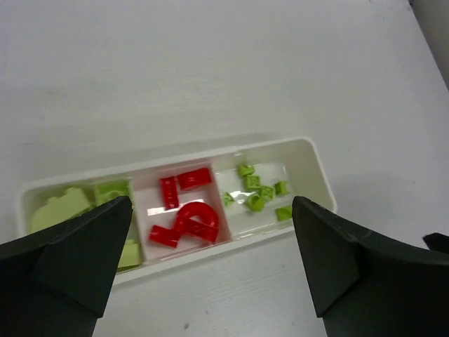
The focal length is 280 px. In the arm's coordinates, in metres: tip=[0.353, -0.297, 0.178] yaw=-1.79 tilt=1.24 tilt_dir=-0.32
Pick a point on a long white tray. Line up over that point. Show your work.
Long white tray: at (319, 175)
Spot straight below the gripper: (179, 235)
Offset right in the image: about 0.152 m
Offset up in the image: about 0.066 m
Image right, in the arm's axes = (cos(yaw), sin(yaw)) = (cos(-1.79), sin(-1.79)) = (-0.217, -0.976)
Image up, in the arm's axes = (-sin(yaw), cos(yaw)) = (0.976, -0.217)
Move = offset right * image right + offset up * image up = 0.152 * (-0.217, -0.976) + 0.066 * (0.976, -0.217) = (0.031, -0.163) m
Target = tip + move = (0.353, -0.297) + (0.031, -0.163) = (0.384, -0.460) m
Distance to move = sqrt(0.031^2 + (-0.163)^2) = 0.166 m
Lined up to begin with (within 0.02 m)? 0.166 >= 0.02, so no
